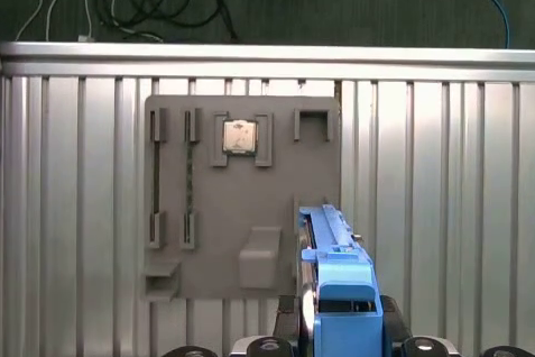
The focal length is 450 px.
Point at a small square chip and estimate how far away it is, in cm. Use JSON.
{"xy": [240, 137], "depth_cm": 46.5}
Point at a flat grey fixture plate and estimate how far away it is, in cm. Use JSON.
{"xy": [205, 204], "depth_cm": 47.6}
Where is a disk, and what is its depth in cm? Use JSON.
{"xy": [340, 300], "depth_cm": 14.0}
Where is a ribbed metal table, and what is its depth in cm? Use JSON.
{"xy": [513, 204], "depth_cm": 49.4}
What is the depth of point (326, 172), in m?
0.48
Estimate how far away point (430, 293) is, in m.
0.49
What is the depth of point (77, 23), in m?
1.33
